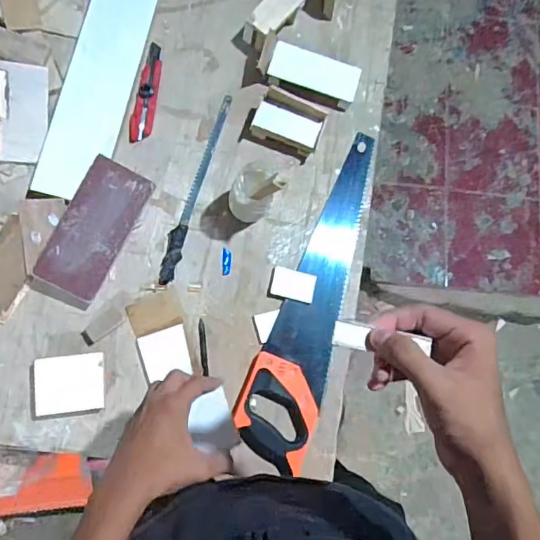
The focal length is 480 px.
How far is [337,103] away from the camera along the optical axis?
781 mm

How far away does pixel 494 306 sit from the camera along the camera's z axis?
1.396 meters

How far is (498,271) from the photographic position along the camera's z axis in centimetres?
137.5

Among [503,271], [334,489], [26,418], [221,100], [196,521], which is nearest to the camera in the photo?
[196,521]

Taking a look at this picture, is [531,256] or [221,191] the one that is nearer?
[221,191]

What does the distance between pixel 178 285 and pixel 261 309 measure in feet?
0.421

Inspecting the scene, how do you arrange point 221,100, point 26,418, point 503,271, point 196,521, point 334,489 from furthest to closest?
point 503,271, point 221,100, point 26,418, point 334,489, point 196,521

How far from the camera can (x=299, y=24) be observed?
80.4 cm

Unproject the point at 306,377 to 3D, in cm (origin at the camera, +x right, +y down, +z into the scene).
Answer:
(5.3, 15.7, 70.8)

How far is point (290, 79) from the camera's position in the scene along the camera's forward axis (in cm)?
77.5

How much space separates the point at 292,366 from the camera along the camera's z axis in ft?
2.286

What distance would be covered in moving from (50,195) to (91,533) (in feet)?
1.521

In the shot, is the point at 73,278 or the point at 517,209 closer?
the point at 73,278

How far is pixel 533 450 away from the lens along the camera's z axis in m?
1.435

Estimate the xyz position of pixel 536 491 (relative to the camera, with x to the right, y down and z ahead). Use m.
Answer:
(0.801, 0.666, 1.451)

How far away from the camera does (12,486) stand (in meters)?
0.723

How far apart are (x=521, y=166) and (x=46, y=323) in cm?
136.4

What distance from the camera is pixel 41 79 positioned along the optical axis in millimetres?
710

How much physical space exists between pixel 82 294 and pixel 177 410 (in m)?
0.262

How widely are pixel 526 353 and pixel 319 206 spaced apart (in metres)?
1.042

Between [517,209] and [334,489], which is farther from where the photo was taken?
[517,209]

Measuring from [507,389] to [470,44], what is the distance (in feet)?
3.439

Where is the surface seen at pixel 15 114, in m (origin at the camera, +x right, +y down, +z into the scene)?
(-0.366, -0.224, 0.696)
